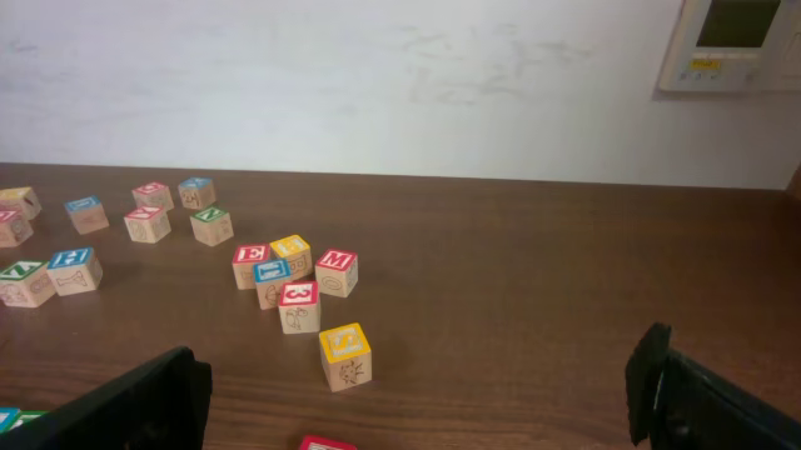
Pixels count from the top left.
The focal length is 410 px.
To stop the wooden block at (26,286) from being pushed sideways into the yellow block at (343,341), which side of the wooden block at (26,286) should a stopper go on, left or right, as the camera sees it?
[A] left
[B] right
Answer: B
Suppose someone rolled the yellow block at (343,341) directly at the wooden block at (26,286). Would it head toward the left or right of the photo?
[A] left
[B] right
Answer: A
